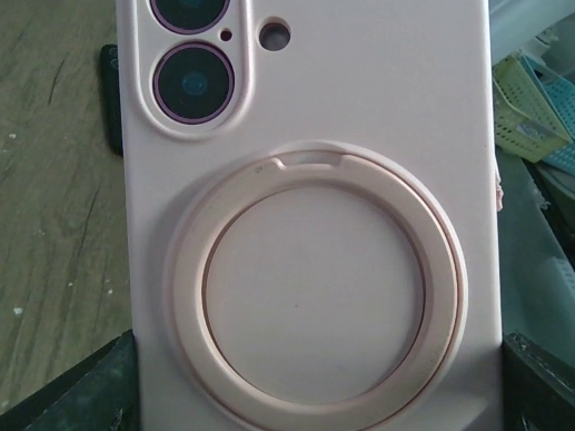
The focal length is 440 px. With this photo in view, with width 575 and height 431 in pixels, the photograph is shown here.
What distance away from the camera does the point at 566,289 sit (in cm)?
63.7

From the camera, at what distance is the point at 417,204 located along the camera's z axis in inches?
3.18

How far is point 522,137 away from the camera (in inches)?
31.58

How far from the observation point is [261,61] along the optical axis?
8.3 centimetres

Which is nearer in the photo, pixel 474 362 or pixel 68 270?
pixel 474 362

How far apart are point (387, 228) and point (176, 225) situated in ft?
0.131

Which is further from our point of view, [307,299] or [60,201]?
[60,201]

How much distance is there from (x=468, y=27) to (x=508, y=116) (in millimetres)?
783

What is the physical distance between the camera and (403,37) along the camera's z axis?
0.084m

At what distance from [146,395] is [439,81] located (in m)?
0.082

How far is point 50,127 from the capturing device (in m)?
0.395

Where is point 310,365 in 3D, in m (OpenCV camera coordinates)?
(0.004, 0.028, 0.081)

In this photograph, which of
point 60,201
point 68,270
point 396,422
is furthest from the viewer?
point 60,201

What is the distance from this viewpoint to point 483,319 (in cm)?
8.3

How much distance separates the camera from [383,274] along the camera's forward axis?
0.272 ft

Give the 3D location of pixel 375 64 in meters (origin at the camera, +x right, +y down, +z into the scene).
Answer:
(0.017, -0.030, 0.083)

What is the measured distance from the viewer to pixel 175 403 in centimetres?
8.2

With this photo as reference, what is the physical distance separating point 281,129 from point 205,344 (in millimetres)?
42

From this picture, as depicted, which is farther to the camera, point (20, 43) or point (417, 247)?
point (20, 43)

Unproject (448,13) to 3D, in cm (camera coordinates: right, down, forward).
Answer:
(3.2, -4.0, 8.3)

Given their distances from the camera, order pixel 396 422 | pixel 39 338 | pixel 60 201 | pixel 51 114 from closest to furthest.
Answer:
1. pixel 396 422
2. pixel 39 338
3. pixel 60 201
4. pixel 51 114

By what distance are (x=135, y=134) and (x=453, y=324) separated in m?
0.070
